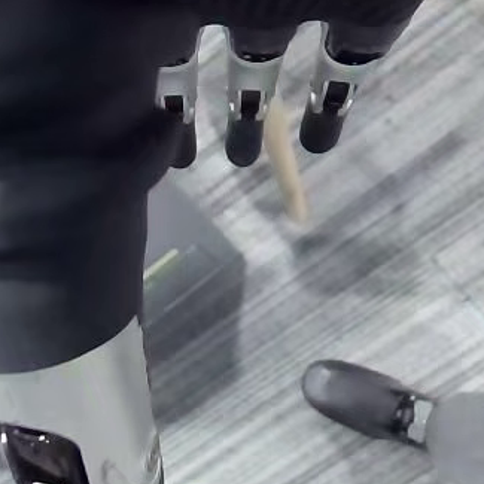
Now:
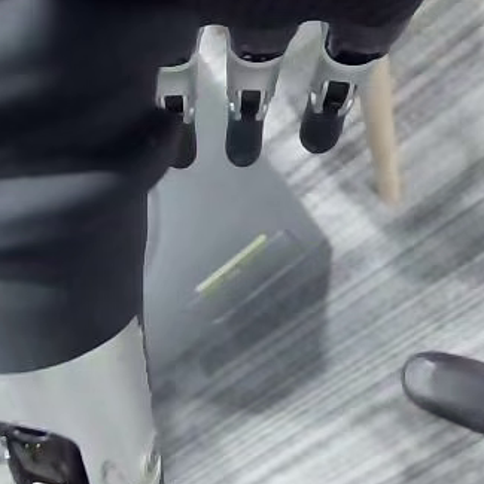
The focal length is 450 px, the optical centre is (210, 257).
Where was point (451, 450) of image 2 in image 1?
[345, 452]
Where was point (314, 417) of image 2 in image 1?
[226, 424]
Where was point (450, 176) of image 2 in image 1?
[351, 199]
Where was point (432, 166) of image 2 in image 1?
[336, 189]
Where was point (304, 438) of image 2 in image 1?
[215, 445]
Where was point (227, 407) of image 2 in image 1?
hidden
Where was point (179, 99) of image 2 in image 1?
on the gripper
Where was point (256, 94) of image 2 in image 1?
on the gripper
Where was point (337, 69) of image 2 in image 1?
on the gripper
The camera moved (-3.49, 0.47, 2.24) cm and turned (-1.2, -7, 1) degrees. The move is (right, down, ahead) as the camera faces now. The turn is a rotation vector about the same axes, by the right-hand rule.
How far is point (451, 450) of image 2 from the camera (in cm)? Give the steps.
Match in image 1: (345, 452)
Lens distortion: small
Corrected for the turn = (345, 452) rotated by (1.2, 7, -1) degrees = (409, 447)
Disparity in x = 409 - 451 = -42 px
Pixels from centre = 409 - 210 = 199 px
Depth = (focal length * move right - pixels from centre * move ahead) / disparity = (450 * (-3.49) - 199 * 2.24) / (-42) = (-1570.5 - 445.76) / (-42) = -2016.26 / (-42) = 48.0 cm
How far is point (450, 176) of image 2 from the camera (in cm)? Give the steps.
Match in image 1: (351, 199)
Lens distortion: small
Corrected for the turn = (351, 199) rotated by (1.2, 7, -1) degrees = (413, 183)
Disparity in x = 413 - 450 = -37 px
Pixels from centre = 413 - 210 = 203 px
Depth = (focal length * move right - pixels from centre * move ahead) / disparity = (450 * (-3.49) - 203 * 2.24) / (-37) = (-1570.5 - 454.72) / (-37) = -2025.22 / (-37) = 54.7 cm
